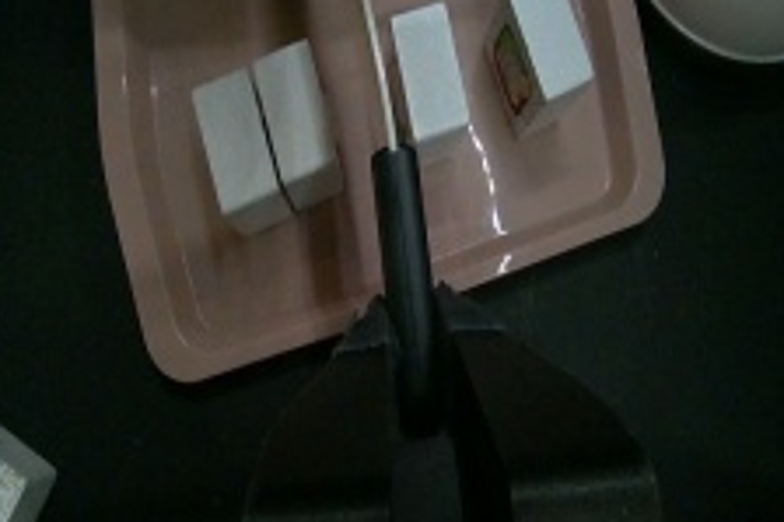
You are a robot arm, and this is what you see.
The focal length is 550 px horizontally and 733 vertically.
Could you tell me the width of the white block @ (250, 197)?
=> My estimate is 21 millimeters.
